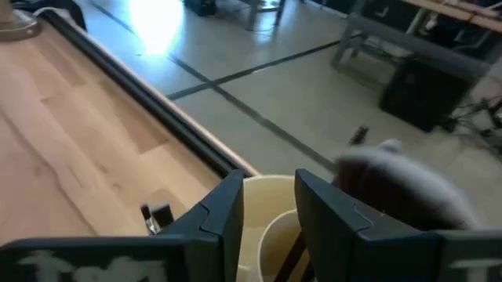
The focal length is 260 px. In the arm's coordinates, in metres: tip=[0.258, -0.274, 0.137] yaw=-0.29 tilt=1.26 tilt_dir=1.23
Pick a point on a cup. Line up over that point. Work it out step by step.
Cup: pixel (266, 235)
Going straight down, the gripper lands at: (259, 225)
Error right in the image ≈ 0.003 m
Error up in the image ≈ -0.004 m
Image right, in the arm's axes = (cos(yaw), sin(yaw)) = (cos(-0.29), sin(-0.29)) = (0.958, -0.286)
Image up, in the arm's axes = (-sin(yaw), cos(yaw)) = (0.286, 0.958)
Move = error right · image right + error up · image up = 0.003 · (0.958, -0.286) + (-0.004) · (0.286, 0.958) = (0.002, -0.005) m
Target = tip + move = (0.258, -0.274) + (0.002, -0.005) = (0.260, -0.279) m
Distance to move = √(0.002² + (-0.005)²) = 0.005 m
Lined up before moving (within 0.02 m)? 0.005 < 0.02, so yes
